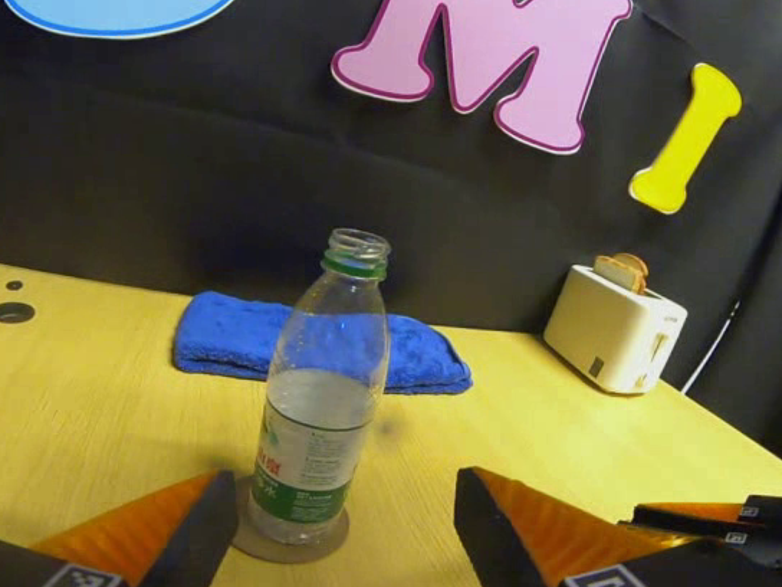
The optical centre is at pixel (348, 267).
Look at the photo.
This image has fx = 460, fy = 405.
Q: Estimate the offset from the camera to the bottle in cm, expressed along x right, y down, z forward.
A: (-1.0, 5.3, 20.4)
